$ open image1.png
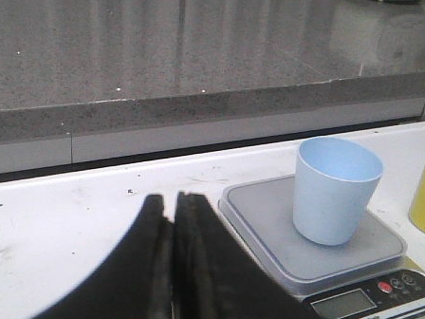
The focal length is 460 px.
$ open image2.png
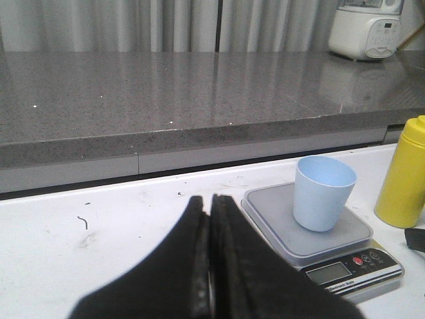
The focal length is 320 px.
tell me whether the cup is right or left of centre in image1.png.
Right.
